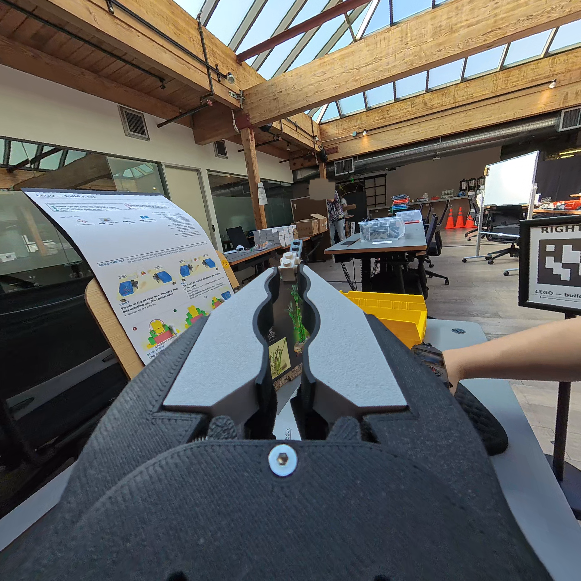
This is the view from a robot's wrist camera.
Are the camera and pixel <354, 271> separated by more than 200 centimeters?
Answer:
yep
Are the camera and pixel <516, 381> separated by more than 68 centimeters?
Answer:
yep
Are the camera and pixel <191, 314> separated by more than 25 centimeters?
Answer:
yep
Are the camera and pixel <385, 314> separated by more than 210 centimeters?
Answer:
nope
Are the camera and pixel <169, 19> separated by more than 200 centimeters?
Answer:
yep
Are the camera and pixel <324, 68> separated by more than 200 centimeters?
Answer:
yep
